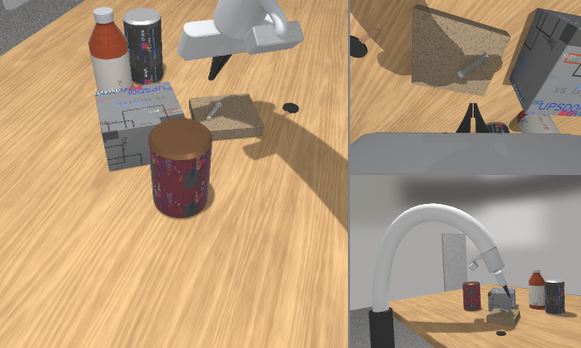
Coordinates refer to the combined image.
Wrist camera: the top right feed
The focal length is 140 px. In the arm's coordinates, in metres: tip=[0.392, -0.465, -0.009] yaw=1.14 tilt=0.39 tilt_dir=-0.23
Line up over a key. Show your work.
Key: at (359, 44)
Spot straight below the gripper: (470, 78)
Offset right in the picture ≈ -0.132 m
Offset up in the picture ≈ 0.043 m
Picture right, in the arm's axes = (cos(yaw), sin(yaw)) = (cos(1.14), sin(1.14)) = (0.418, 0.909)
Picture up, in the arm's axes = (-sin(yaw), cos(yaw)) = (-0.909, 0.418)
Move = offset right * picture right + offset up * picture up = -0.132 * (0.418, 0.909) + 0.043 * (-0.909, 0.418) = (-0.094, -0.102) m
Target = tip + move = (0.392, -0.465) + (-0.094, -0.102) = (0.298, -0.567) m
Length of the move = sqrt((-0.094)^2 + (-0.102)^2) = 0.139 m
Already lined up (within 0.02 m)? 0.139 >= 0.02, so no
